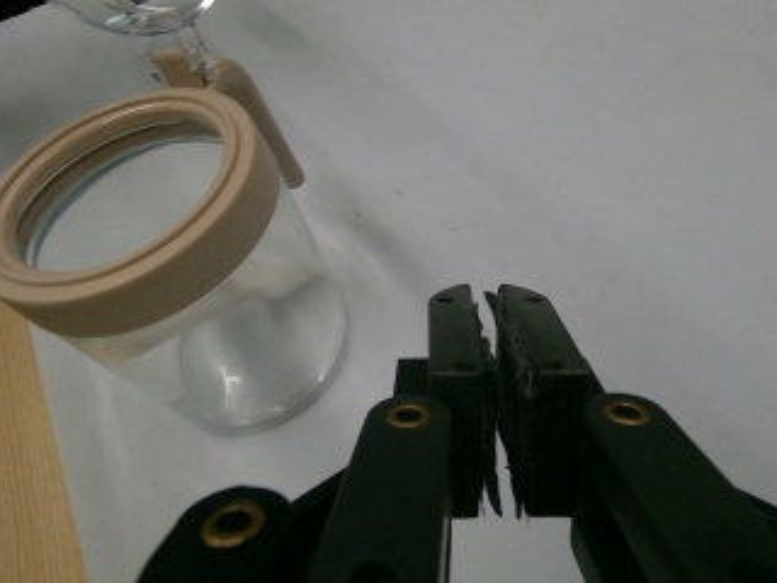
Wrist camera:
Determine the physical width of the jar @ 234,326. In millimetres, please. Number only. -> 80
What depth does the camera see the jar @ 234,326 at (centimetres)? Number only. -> 15.8
